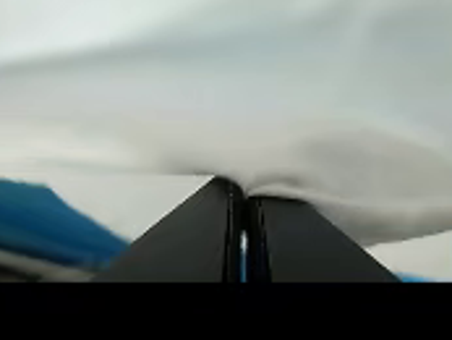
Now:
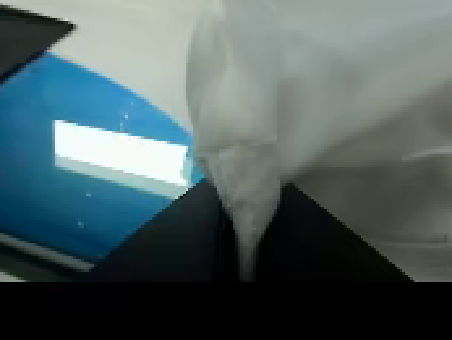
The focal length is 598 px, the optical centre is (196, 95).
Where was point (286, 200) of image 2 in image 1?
on the gripper
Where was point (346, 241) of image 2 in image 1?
on the gripper
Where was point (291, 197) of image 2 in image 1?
on the gripper
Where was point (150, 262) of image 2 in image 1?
on the gripper
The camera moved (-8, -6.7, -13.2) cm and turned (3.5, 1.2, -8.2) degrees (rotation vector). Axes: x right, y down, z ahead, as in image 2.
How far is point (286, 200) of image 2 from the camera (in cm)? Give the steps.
Same point in image 1: it moves with the camera, so can't triangulate
Depth ≈ 13.9 cm
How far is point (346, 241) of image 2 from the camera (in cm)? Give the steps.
Same point in image 1: it moves with the camera, so can't triangulate
Depth ≈ 11.5 cm
